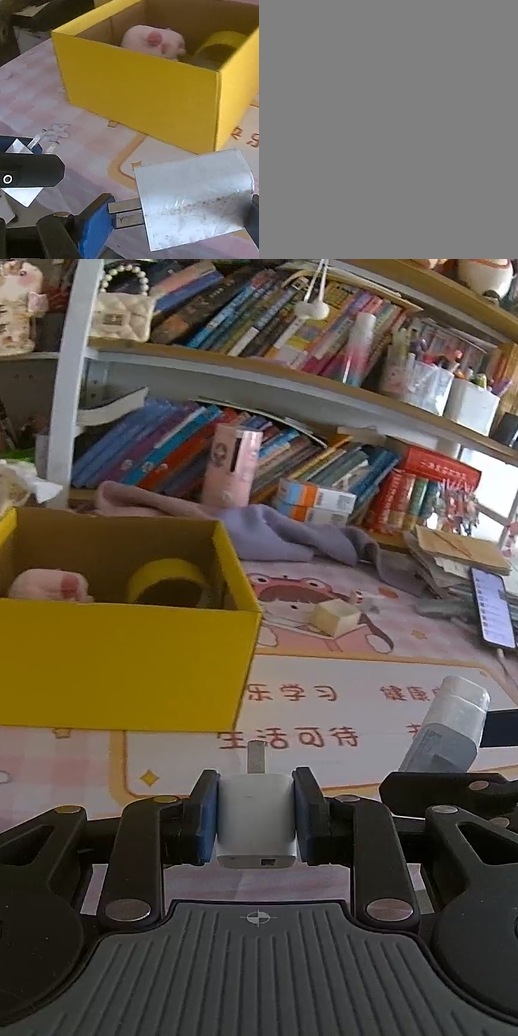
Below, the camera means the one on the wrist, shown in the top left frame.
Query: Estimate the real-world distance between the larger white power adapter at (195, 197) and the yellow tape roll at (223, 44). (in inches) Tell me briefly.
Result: approx 13.3 inches
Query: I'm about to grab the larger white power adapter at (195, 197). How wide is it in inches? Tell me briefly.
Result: Something like 1.7 inches.
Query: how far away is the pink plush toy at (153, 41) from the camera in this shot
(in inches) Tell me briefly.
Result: Somewhere near 17.7 inches.
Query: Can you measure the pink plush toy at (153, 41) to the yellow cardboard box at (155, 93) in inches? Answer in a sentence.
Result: That's roughly 5.4 inches.
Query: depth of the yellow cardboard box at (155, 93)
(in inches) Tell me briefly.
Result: Roughly 13.5 inches from the viewpoint.
